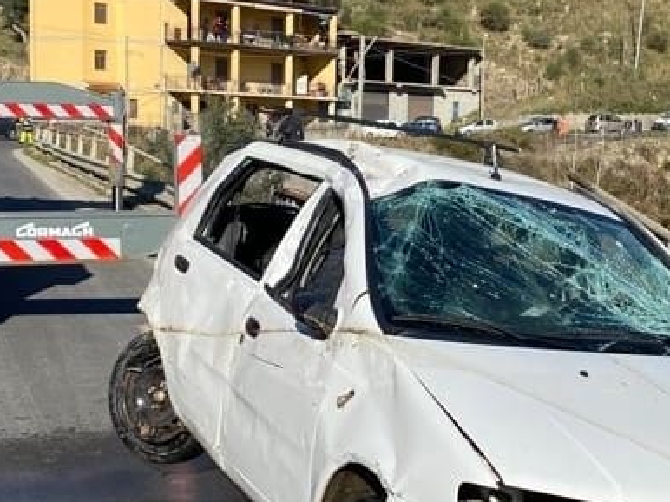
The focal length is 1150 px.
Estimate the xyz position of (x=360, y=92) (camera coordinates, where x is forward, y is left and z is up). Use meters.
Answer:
(58.65, -1.30, 8.05)

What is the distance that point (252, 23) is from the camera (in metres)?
60.6

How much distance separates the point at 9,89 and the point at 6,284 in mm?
2302

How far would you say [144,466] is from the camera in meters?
6.06

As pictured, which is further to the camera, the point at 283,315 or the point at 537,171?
the point at 537,171

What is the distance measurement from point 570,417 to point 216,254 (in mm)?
2364

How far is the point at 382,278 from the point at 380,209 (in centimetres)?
41

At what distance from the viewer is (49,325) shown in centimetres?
958

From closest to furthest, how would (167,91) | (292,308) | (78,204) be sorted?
(292,308)
(78,204)
(167,91)

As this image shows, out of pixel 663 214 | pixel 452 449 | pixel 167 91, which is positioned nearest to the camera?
pixel 452 449

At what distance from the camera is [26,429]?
6684 mm

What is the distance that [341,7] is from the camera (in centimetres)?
6745

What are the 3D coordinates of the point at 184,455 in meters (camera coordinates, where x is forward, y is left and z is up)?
(5.80, 0.73, -1.01)

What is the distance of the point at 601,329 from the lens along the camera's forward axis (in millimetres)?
4080

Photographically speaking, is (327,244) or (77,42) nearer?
(327,244)

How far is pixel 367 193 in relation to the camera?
4385mm

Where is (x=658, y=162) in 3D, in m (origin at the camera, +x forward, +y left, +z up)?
(21.89, -6.30, 1.73)

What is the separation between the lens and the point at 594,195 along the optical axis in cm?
536

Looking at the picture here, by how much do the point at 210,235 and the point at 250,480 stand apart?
1446 millimetres

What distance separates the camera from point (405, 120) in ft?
204

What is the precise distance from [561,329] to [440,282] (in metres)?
0.46

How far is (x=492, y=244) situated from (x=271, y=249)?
1.17 meters

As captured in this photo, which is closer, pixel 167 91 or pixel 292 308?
pixel 292 308
